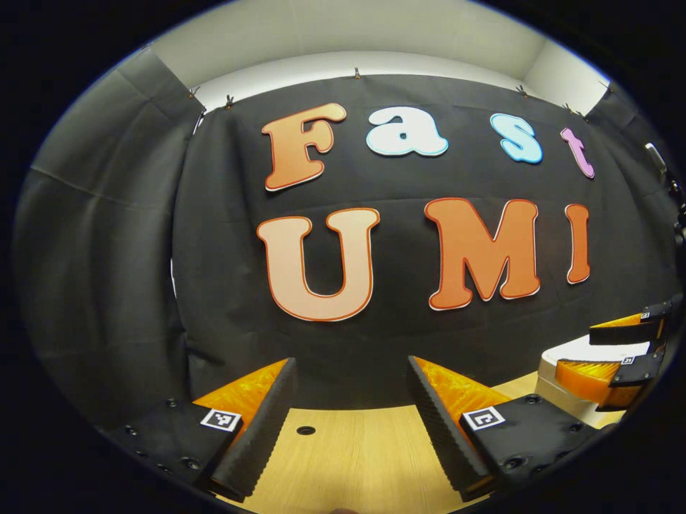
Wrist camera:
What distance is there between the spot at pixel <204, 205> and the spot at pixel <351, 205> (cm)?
~39.8 cm
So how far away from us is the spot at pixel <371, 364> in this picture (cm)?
~52.9 cm
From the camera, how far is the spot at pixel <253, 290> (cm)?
~55.4 cm
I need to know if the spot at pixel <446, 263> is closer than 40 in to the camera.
Yes
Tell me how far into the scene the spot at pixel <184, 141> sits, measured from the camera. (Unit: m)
~0.546 m
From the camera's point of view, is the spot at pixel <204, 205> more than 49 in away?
No
